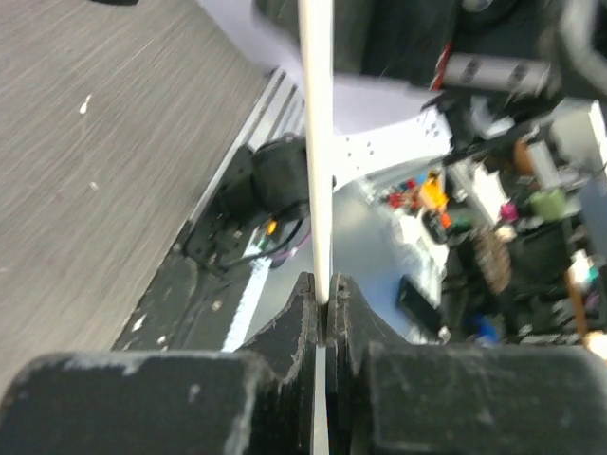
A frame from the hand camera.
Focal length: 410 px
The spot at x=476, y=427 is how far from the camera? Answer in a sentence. The camera is 3.0 centimetres from the spot at x=476, y=427.
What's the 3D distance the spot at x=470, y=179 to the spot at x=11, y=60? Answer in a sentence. It comes to 122.5 centimetres.
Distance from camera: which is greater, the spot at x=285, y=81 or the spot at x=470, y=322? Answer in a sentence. I'd go with the spot at x=470, y=322.
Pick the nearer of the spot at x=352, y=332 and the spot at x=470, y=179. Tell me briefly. The spot at x=352, y=332, by the look of it.
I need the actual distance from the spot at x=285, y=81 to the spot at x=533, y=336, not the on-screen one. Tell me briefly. About 300.9 centimetres apart.
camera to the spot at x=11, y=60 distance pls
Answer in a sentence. It's 40.0 centimetres away.
